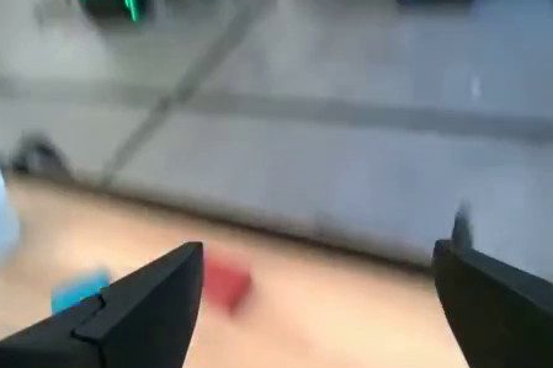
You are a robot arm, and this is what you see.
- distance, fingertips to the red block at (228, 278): 30 centimetres
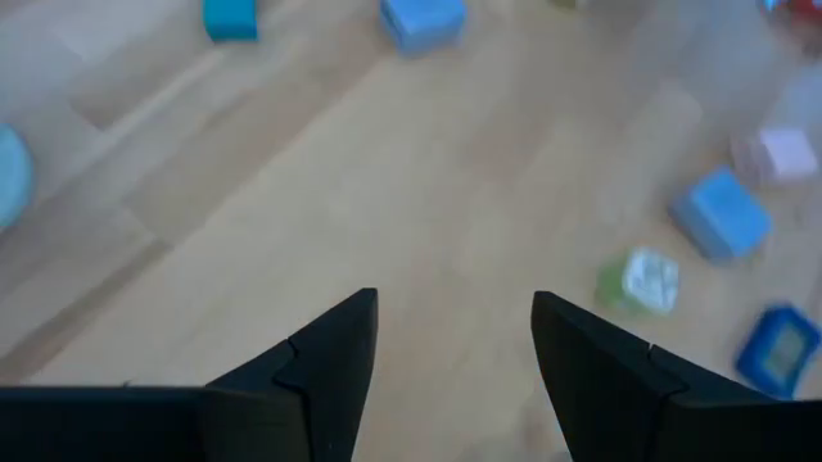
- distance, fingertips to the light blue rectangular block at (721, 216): 29 centimetres
